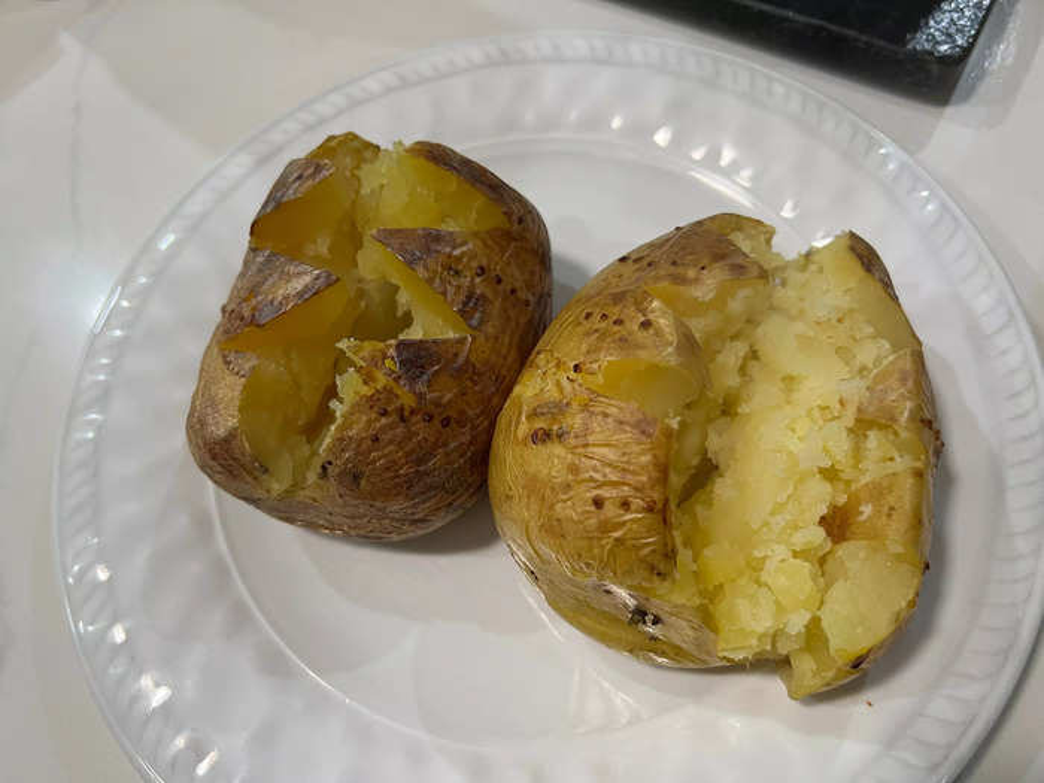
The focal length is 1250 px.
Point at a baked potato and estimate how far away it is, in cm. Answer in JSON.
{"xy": [727, 457], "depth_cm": 27.7}
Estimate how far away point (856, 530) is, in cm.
27.2
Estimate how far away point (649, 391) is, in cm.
26.9
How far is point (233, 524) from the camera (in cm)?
33.3
